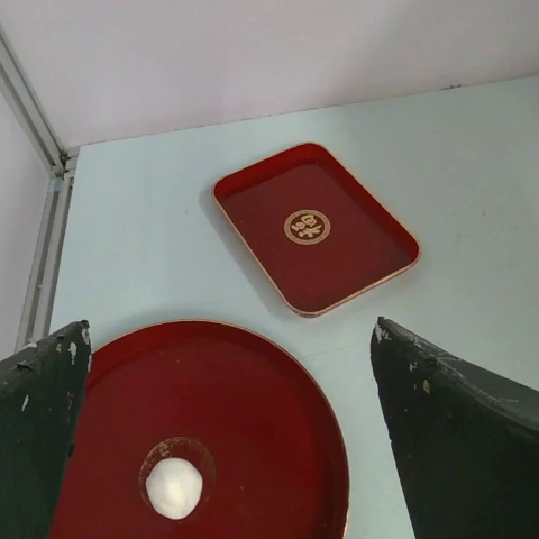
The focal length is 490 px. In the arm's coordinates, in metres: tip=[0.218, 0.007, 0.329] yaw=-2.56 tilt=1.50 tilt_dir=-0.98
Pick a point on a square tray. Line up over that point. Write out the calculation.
Square tray: pixel (330, 246)
Going straight down, the gripper lands at: (286, 515)
Gap right in the image: about 0.071 m
Gap up in the image: about 0.286 m
Image right, in the arm's axes = (cos(yaw), sin(yaw)) = (cos(-2.56), sin(-2.56)) = (-0.836, -0.549)
Image up, in the arm's axes = (-sin(yaw), cos(yaw)) = (0.549, -0.836)
Move = gap right * image right + gap up * image up = 0.071 * (-0.836, -0.549) + 0.286 * (0.549, -0.836) = (0.098, -0.278) m
Target = tip + move = (0.218, 0.007) + (0.098, -0.278) = (0.316, -0.271) m
Length of the move = sqrt(0.098^2 + (-0.278)^2) = 0.295 m
Lined up before moving (within 0.02 m)? 0.295 >= 0.02, so no
